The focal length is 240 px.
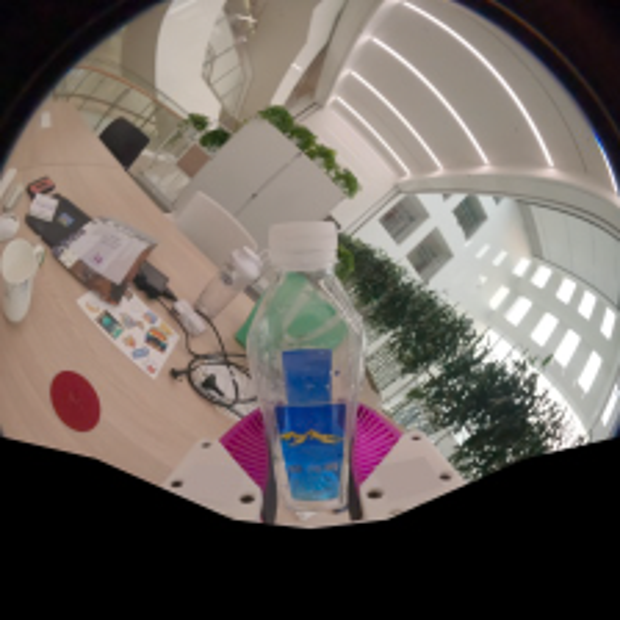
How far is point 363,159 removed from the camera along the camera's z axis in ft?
20.814

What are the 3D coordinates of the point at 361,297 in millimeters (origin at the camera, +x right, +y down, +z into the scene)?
(918, -206, 4412)

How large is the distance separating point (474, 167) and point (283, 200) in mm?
5116

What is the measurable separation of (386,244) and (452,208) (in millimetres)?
2318

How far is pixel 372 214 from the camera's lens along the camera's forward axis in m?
6.913

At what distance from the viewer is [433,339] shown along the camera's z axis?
270.5 cm

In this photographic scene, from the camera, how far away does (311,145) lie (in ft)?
7.930

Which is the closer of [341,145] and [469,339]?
[469,339]

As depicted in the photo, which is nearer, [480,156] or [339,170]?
[339,170]

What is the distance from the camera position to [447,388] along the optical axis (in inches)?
88.42

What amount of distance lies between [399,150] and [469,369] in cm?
696.9

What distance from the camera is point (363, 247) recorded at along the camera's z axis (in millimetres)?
4852

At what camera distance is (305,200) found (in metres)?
2.607

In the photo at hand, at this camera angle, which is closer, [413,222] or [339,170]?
[339,170]

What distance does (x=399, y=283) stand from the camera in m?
3.698

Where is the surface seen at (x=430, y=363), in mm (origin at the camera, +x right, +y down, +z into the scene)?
(1426, 664, 2604)

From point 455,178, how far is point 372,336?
4590mm

